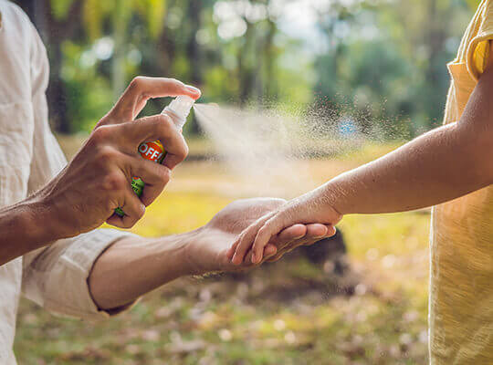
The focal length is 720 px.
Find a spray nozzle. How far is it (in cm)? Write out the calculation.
Pixel: (180, 109)
Edge pixels: (176, 127), (185, 95)
Span in the image = √((185 - 176)² + (127 - 95)²) = 33 px
True span ≈ 3.3 cm
Distance = focal length · true span / span in the image = 720 · 3.3 / 33 = 72.0 cm
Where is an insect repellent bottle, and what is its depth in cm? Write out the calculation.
Pixel: (156, 146)
Edge pixels: (118, 214), (186, 96)
Span in the image = √((186 - 118)² + (214 - 96)²) = 136 px
True span ≈ 13.7 cm
Distance = focal length · true span / span in the image = 720 · 13.7 / 136 = 72.5 cm
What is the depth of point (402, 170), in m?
0.69
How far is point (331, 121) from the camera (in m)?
0.83
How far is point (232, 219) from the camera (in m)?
0.86
